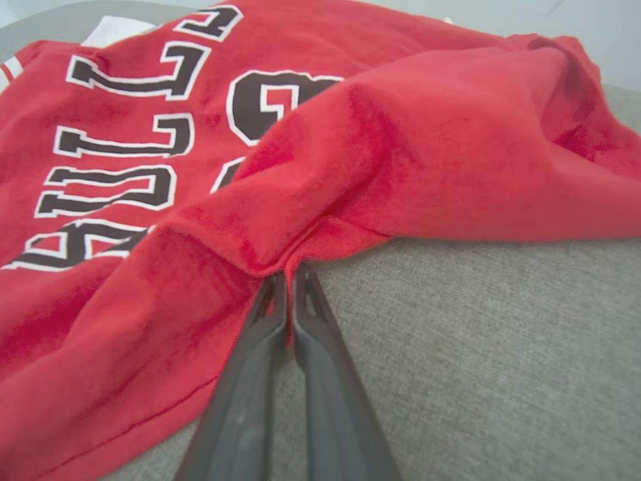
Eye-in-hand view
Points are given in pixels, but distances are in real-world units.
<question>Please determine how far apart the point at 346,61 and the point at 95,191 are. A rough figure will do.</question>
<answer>Best guess: 13 centimetres.</answer>
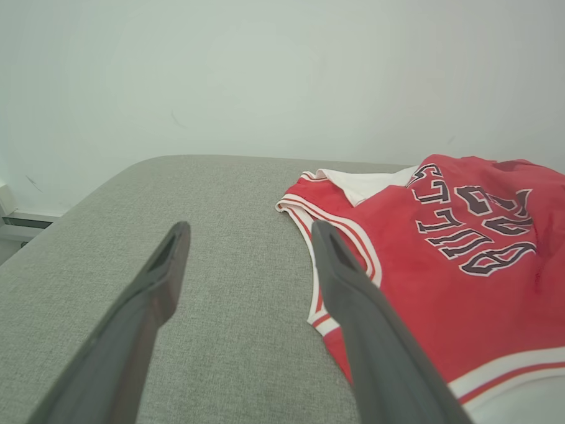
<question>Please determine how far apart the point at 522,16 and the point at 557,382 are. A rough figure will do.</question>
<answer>Best guess: 60 centimetres.</answer>
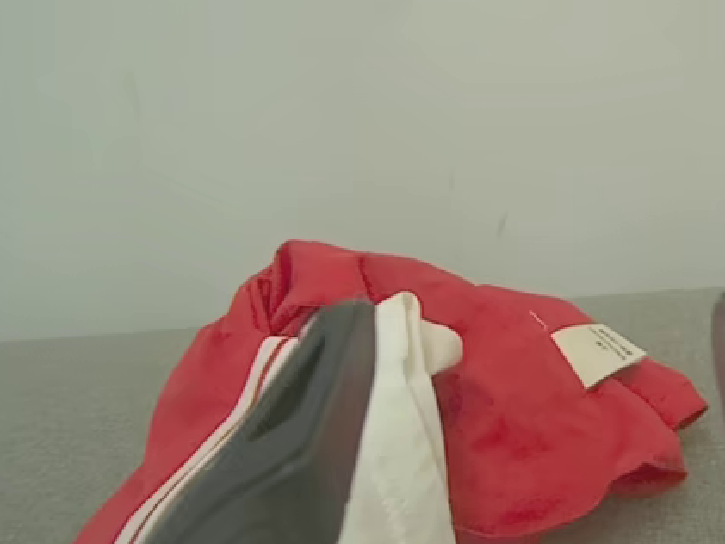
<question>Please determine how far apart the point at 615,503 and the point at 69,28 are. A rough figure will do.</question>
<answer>Best guess: 58 centimetres.</answer>
